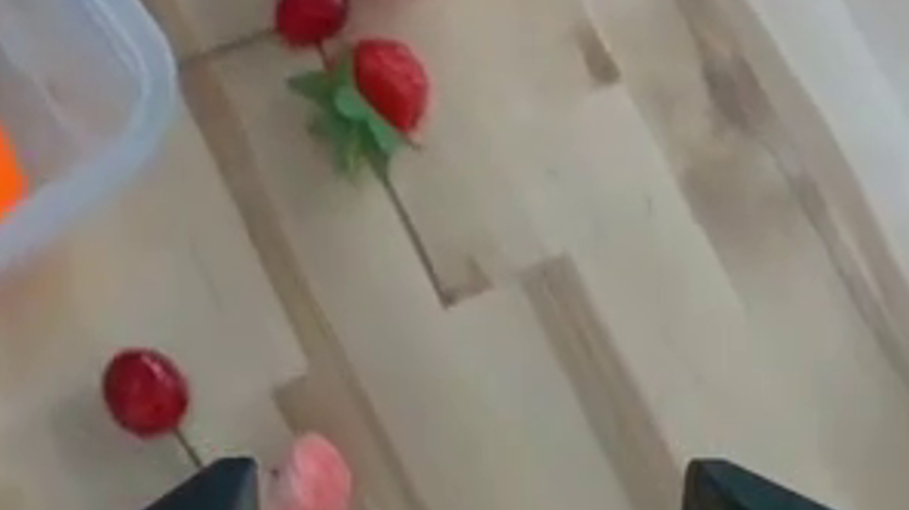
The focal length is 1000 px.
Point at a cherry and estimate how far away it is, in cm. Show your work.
Location: (142, 391)
Edge pixels: (111, 414), (187, 401)
Size in the image = √((187 - 111)² + (414 - 401)²) = 77 px
Real size ≈ 2.0 cm
Depth = focal length × real size / size in the image = 1000 × 2.0 / 77 = 26.0 cm
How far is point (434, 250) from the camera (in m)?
0.31
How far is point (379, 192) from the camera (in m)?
0.31
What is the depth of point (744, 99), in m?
0.33
